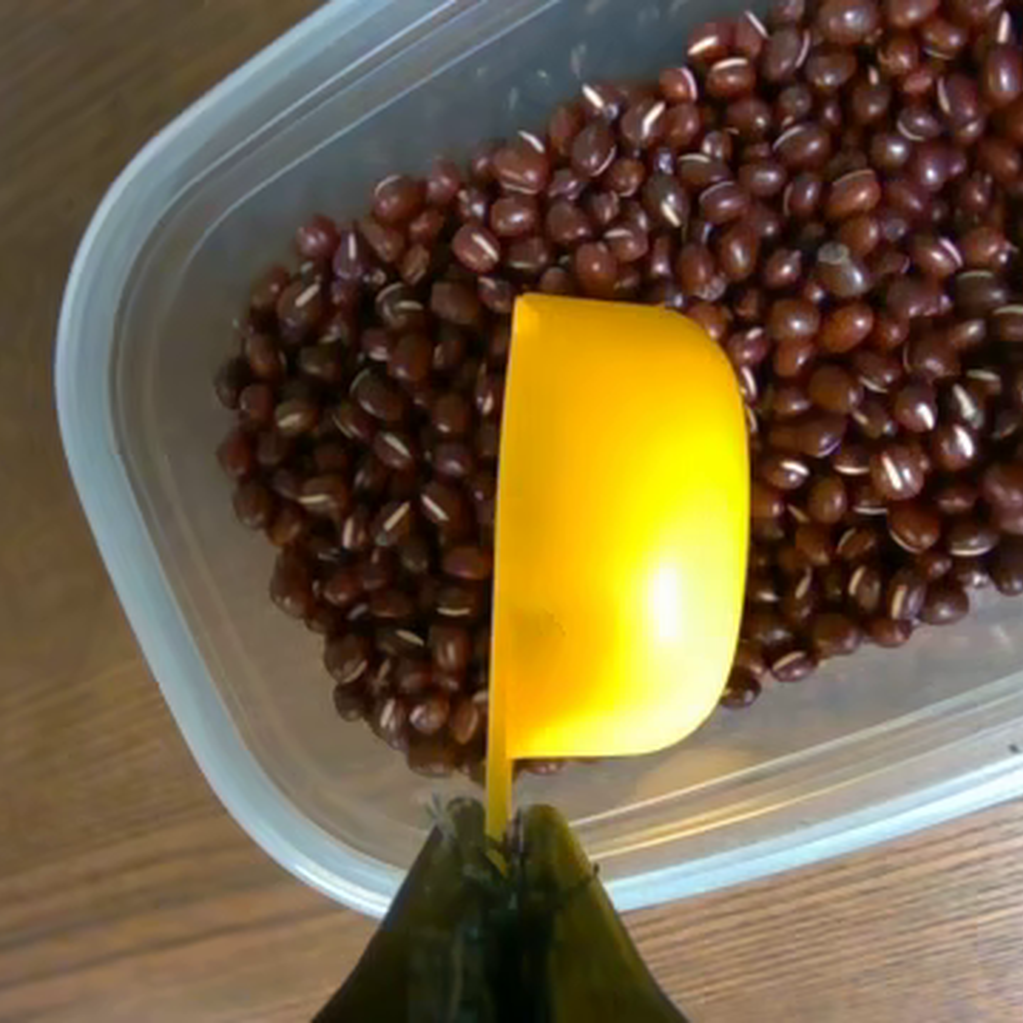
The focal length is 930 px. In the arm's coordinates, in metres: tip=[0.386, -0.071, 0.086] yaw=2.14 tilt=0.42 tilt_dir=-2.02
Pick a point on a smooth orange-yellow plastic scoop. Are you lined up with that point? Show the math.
Smooth orange-yellow plastic scoop: pixel (626, 444)
Where the gripper would land: (623, 646)
Error right in the image ≈ 0.010 m
Error up in the image ≈ 0.041 m
Image right, in the arm's axes = (cos(yaw), sin(yaw)) = (cos(2.14), sin(2.14)) = (-0.539, 0.842)
Image up, in the arm's axes = (-sin(yaw), cos(yaw)) = (-0.842, -0.539)
Move = error right × image right + error up × image up = 0.010 × (-0.539, 0.842) + 0.041 × (-0.842, -0.539) = (-0.040, -0.014) m
Goal = tip + move = (0.386, -0.071) + (-0.040, -0.014) = (0.346, -0.085) m
Distance to move = √((-0.040)² + (-0.014)²) = 0.042 m
Lined up (within 0.02 m)? 0.042 ≥ 0.02, so no
